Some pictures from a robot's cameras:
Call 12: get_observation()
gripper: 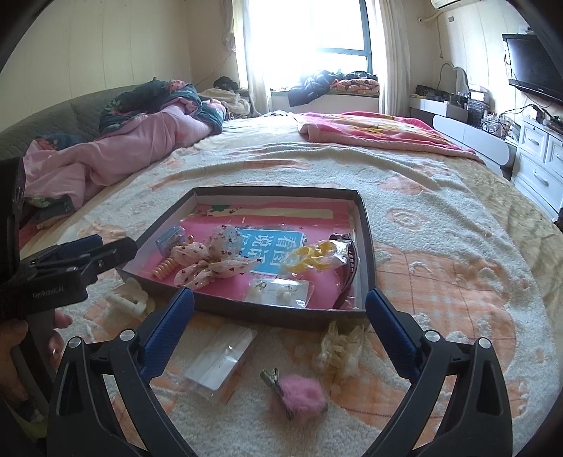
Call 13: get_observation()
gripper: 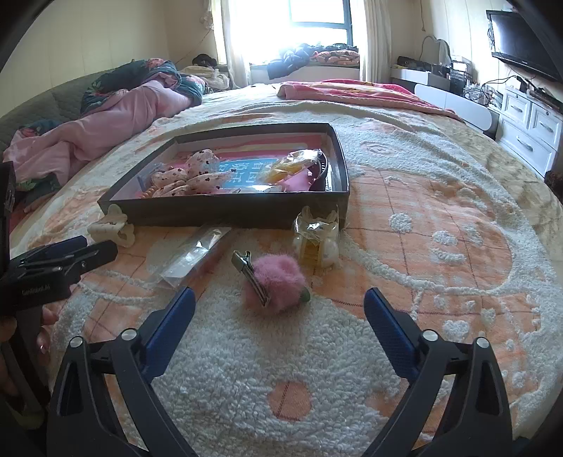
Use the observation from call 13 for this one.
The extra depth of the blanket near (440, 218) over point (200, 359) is 7.7 centimetres.
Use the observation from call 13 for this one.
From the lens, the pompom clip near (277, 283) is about 11.6 centimetres away.
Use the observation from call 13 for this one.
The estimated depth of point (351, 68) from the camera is 204.9 centimetres.
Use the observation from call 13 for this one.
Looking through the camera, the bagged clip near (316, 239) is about 15.0 centimetres away.
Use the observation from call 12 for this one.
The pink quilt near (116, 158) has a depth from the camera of 62.3 centimetres.
